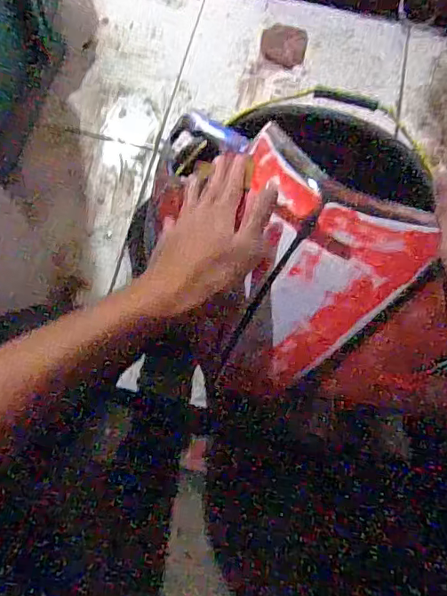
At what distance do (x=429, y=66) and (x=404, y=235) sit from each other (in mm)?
693

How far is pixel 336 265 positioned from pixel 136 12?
0.81 m

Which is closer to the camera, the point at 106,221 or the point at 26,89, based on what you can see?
the point at 26,89

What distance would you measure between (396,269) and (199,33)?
0.76 metres

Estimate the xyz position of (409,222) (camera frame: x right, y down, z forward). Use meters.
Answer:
(0.140, -0.057, 0.386)

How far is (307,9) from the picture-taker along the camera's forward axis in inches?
37.93

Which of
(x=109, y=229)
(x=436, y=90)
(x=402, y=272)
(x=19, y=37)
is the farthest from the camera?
(x=436, y=90)

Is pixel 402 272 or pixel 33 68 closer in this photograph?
pixel 402 272

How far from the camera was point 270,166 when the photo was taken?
0.44 meters

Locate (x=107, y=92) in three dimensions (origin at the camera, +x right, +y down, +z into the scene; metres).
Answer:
(-0.207, -0.368, 0.887)

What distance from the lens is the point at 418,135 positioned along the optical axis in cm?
88.7

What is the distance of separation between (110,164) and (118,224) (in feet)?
0.38

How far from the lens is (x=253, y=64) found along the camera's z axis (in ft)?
3.00

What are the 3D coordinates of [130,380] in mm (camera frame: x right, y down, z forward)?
(-63, 55, 340)

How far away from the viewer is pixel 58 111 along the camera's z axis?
85.4 centimetres

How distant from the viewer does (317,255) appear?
0.40 m

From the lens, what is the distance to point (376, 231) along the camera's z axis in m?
0.39

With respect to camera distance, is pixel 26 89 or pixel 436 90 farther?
pixel 436 90

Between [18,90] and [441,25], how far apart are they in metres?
0.82

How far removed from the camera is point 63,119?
2.804 feet

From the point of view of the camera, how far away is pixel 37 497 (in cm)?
29.5

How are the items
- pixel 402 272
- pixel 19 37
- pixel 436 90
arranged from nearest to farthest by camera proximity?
pixel 402 272
pixel 19 37
pixel 436 90
